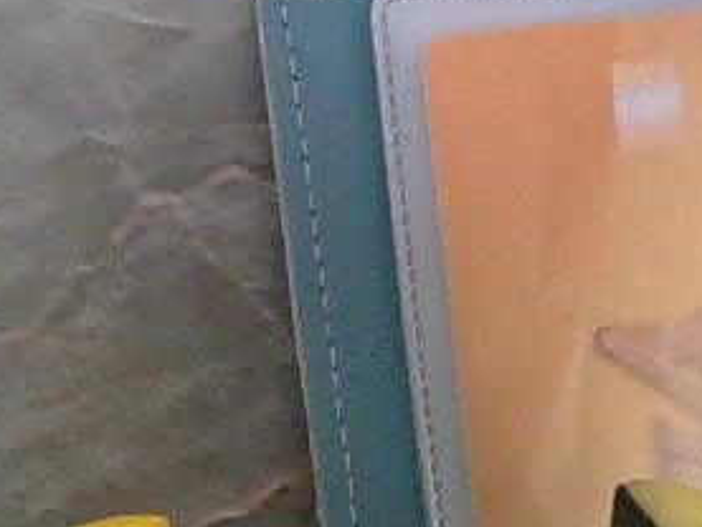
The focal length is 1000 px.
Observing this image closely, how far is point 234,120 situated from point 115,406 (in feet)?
0.116

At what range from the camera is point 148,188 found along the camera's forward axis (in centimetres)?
11.4

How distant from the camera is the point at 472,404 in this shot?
0.120 meters

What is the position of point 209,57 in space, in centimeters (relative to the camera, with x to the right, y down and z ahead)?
(-1.6, -2.4, 11.3)

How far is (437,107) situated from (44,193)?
0.149 ft

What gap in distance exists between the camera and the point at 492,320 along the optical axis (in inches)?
4.68

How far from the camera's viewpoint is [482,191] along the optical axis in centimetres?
11.7

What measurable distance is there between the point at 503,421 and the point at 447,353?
0.036ft

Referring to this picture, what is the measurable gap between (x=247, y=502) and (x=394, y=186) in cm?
4.1

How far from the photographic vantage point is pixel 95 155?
112 mm

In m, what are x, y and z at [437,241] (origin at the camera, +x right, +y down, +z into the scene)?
(0.010, -0.003, 0.117)

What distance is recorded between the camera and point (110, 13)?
11.0 centimetres

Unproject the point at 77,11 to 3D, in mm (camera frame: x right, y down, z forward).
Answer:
(-30, -28, 110)

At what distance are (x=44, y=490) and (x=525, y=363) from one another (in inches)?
2.26

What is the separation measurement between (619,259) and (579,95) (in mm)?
20

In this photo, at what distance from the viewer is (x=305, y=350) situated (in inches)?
4.69

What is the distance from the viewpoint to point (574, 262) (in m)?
0.119

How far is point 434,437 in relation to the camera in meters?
0.120
